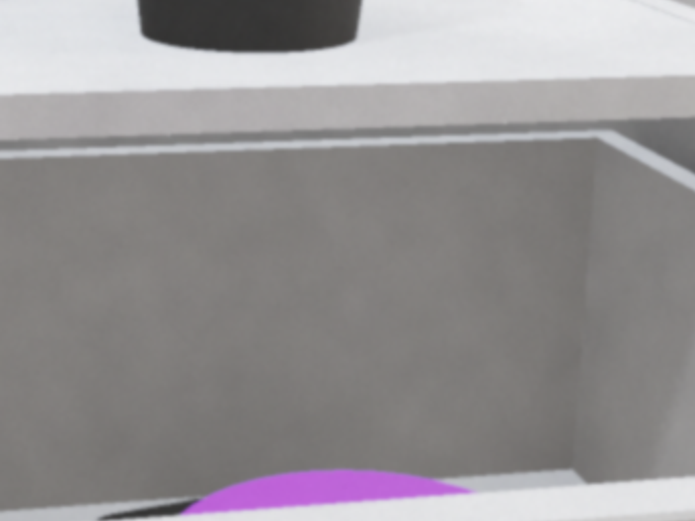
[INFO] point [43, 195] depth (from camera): 539 millimetres
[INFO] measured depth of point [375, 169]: 566 millimetres
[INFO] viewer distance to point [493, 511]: 250 millimetres
